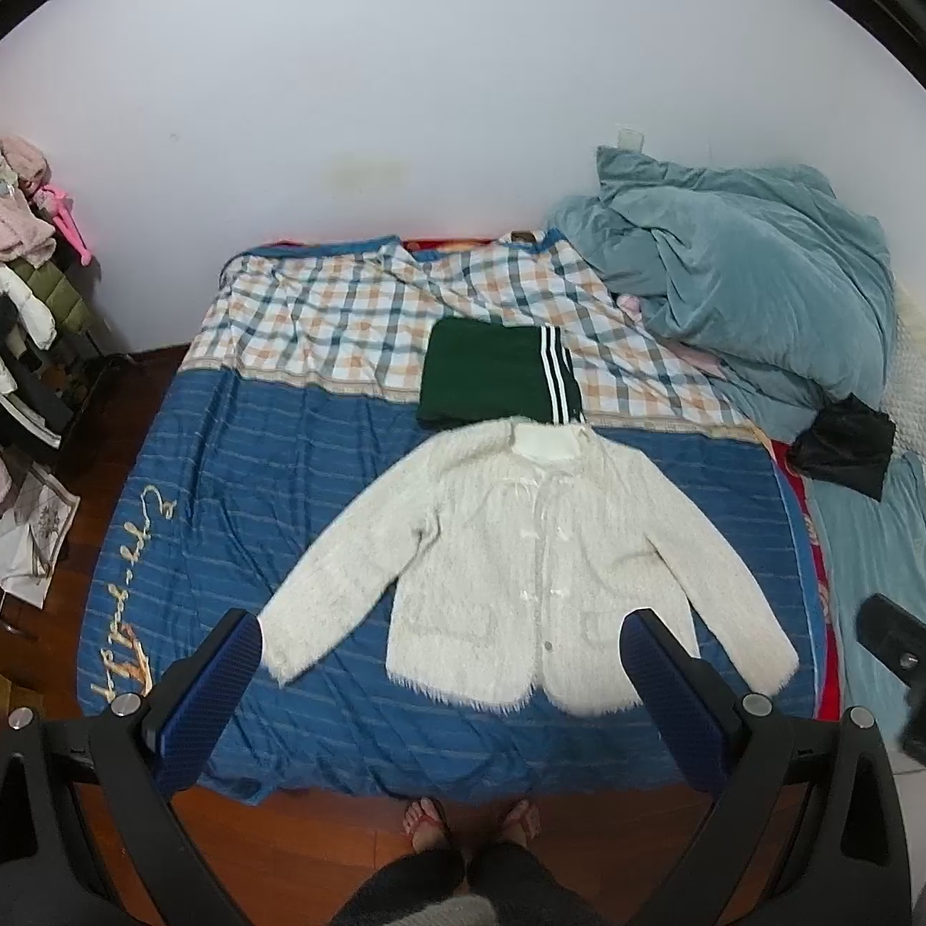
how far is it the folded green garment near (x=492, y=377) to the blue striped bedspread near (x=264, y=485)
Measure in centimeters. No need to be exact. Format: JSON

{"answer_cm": 52}

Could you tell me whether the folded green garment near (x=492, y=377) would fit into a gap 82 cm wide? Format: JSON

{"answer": true}

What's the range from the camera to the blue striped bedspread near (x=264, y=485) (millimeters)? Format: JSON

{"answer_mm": 831}

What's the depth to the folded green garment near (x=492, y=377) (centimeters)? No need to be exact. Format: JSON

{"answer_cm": 89}

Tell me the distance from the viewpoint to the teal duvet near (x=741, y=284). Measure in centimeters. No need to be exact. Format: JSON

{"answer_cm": 72}

